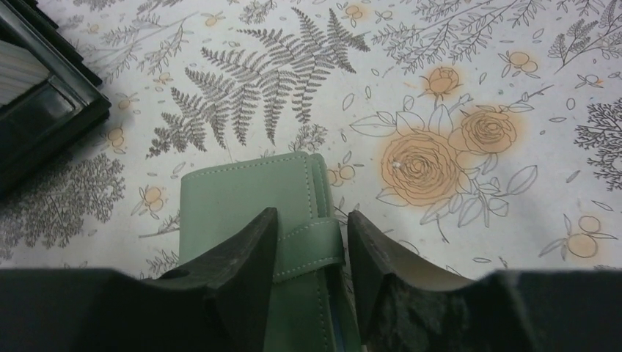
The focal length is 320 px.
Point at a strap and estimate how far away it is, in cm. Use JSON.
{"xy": [309, 248], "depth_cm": 13.4}
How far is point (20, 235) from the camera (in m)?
0.192
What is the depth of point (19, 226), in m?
0.195
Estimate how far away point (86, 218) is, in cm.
18.9
